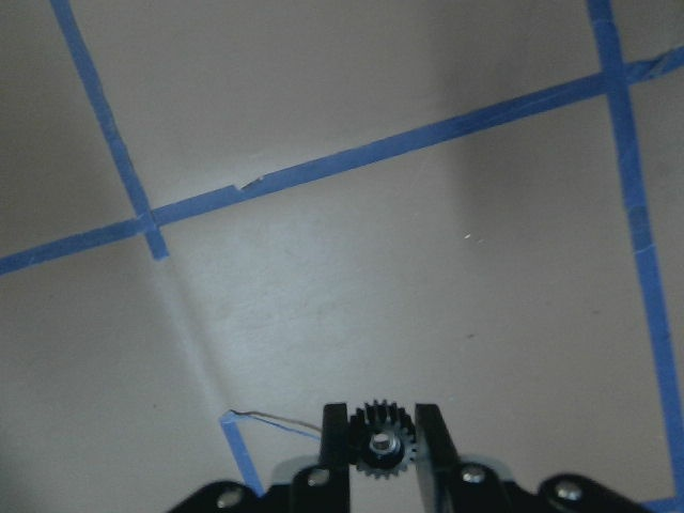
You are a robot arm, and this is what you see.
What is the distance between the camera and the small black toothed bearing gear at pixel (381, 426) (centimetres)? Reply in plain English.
Along the camera's viewing axis, the small black toothed bearing gear at pixel (381, 426) is 14.6 centimetres out.

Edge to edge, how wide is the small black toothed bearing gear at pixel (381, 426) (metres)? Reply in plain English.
The estimated width of the small black toothed bearing gear at pixel (381, 426) is 0.018 metres.

